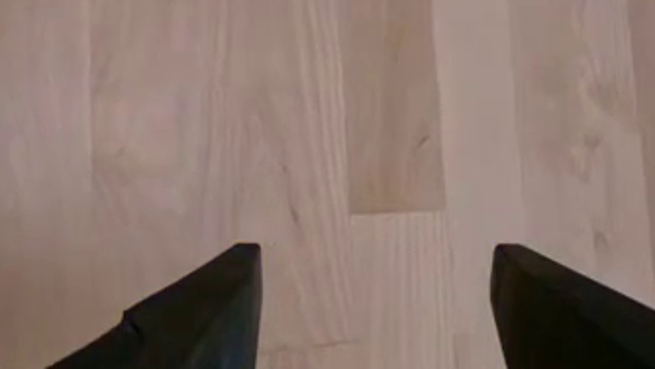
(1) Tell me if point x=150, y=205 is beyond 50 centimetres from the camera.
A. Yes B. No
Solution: B.
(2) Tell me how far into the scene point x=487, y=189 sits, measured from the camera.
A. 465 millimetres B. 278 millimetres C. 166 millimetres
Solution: B.
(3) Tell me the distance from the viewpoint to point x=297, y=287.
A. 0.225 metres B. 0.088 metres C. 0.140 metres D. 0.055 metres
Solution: A.
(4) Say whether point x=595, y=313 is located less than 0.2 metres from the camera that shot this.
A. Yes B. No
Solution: A.
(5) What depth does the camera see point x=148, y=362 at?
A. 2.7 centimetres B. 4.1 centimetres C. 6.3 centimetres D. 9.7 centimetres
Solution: C.
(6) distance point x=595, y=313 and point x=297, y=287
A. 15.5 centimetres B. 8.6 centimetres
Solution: A.
